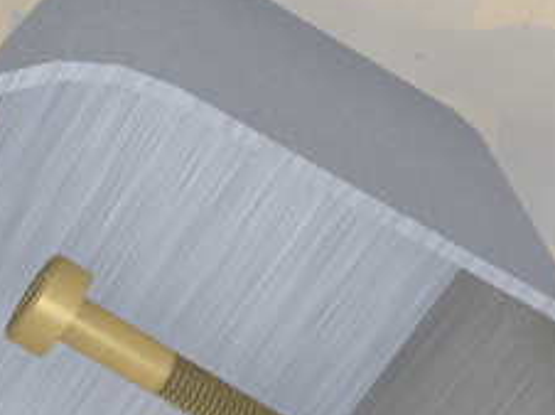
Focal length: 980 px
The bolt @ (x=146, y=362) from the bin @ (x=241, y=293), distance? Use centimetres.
2.9 centimetres
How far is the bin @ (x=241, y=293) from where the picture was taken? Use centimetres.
25.2 centimetres
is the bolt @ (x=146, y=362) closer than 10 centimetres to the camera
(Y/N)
N
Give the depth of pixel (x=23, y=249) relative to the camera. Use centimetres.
24.5 centimetres
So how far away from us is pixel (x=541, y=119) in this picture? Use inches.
9.3 inches
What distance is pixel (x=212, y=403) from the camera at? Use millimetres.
247 millimetres
